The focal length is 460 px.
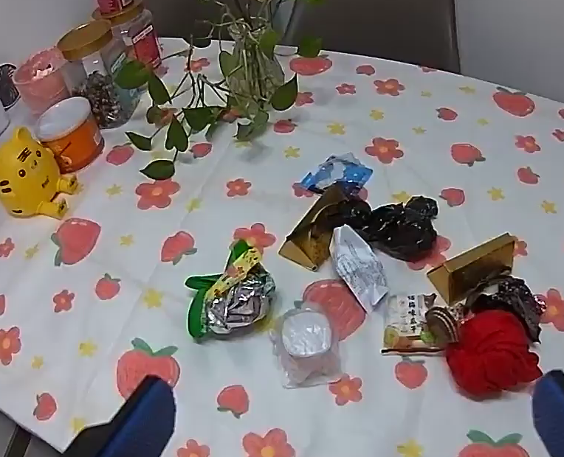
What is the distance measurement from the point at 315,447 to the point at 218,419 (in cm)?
10.2

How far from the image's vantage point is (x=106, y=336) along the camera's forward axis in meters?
0.501

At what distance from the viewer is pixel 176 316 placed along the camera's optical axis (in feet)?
1.673

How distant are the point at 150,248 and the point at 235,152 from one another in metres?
0.197

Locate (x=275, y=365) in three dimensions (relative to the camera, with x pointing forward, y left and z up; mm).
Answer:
(461, 9, -143)

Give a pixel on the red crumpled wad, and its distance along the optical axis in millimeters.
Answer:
(492, 354), 370 millimeters

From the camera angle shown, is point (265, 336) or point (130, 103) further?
point (130, 103)

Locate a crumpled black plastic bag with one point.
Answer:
[399, 228]

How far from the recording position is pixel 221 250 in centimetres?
56.3

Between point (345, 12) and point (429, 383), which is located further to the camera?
point (345, 12)

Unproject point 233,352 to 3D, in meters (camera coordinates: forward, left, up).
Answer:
(0.475, 0.054, -0.132)

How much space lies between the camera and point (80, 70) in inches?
26.86

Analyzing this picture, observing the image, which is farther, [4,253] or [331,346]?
[4,253]

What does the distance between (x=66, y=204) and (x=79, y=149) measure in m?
0.097

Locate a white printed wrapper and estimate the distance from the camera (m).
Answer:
(359, 267), 0.491 m

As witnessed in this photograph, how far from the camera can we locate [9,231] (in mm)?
630

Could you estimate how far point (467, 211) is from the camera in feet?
1.853

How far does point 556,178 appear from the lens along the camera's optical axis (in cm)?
59.0

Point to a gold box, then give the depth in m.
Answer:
(471, 269), 0.465 m

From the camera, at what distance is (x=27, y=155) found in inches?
23.35

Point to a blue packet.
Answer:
(339,173)

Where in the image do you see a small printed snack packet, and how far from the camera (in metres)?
[408, 330], 0.446 metres

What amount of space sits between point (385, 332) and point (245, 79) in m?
0.446
